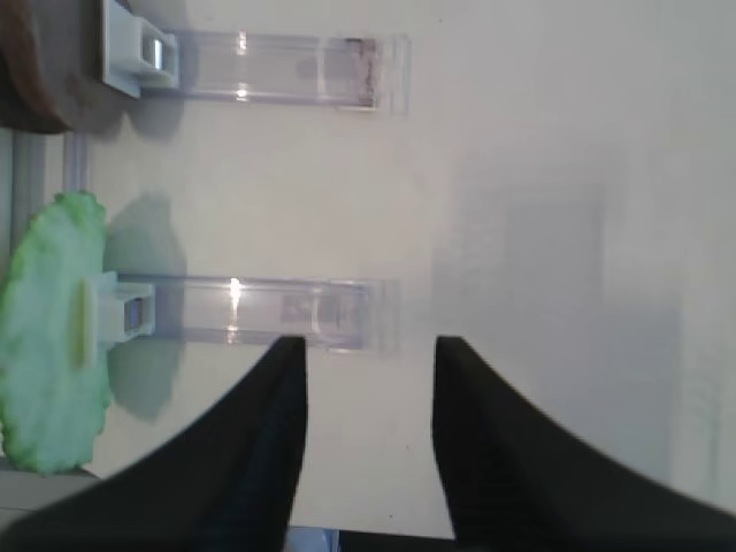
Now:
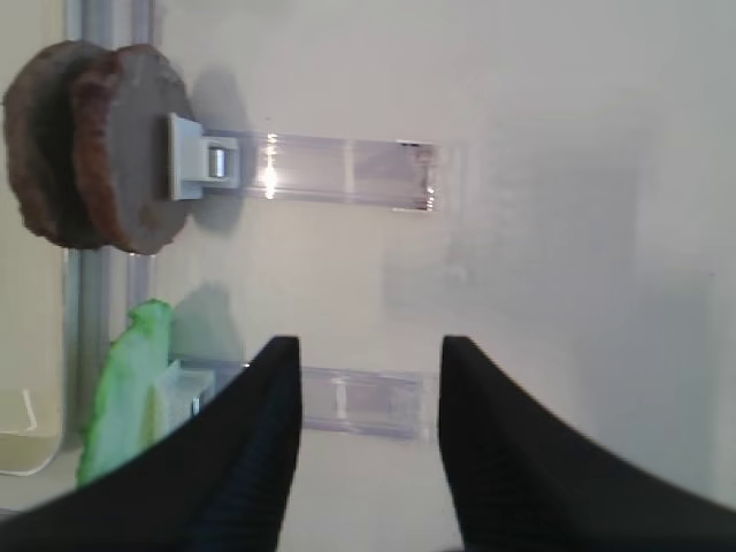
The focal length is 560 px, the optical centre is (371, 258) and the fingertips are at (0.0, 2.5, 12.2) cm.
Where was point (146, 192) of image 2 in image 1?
[74, 62]
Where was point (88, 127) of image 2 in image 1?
out of view
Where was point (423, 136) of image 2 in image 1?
[367, 31]
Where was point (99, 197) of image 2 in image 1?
[18, 44]
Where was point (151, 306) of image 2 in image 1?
[81, 196]
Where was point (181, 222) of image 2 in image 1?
[115, 115]
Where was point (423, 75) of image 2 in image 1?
out of view
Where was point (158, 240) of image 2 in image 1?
[87, 121]
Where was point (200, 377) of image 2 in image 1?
[139, 289]
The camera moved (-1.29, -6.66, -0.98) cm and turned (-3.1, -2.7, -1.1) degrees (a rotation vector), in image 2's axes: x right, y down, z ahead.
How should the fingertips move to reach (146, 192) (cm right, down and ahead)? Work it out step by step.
Match in image 1: (74, 62)
Lens distortion: small
With the camera's turn undone = (74, 62) rotated by (3.1, 2.7, 1.1) degrees = (105, 27)
Shift in y = 27 − 192 = -165 px
Pixels from centre = 27 − 258 = -231 px
Depth = (focal length × move down − pixels from centre × move ahead) ÷ shift = (560 × (-6.66) − (-231) × (-0.98)) ÷ (-165) = (-3729.6 − 226.38) ÷ (-165) = -3955.98 ÷ (-165) = 24.0 cm
Right of the camera = (x − centre x) × depth ÷ focal length = (146 − 371) × 24.0 ÷ 560 = -9.6 cm
Down from the camera = (y − centre y) × depth ÷ focal length = (192 − 258) × 24.0 ÷ 560 = -2.8 cm
From the fingertips = (right, down, depth) − fingertips = (-9.6, -2.8, 24.0) − (0.0, 2.5, 12.2) = (-9.6, -5.3, 11.8) cm
Between the fingers? no
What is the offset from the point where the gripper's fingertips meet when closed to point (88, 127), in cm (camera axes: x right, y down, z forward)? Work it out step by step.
Match in image 1: out of view, so can't triangulate
Depth ≈ 20.5 cm
Right of the camera ≈ -10.2 cm
Down from the camera ≈ -4.8 cm
From the fingertips = (right, down, depth) − fingertips = (-10.2, -4.8, 20.5) − (0.0, 2.5, 12.2) = (-10.2, -7.3, 8.3) cm
Between the fingers? no
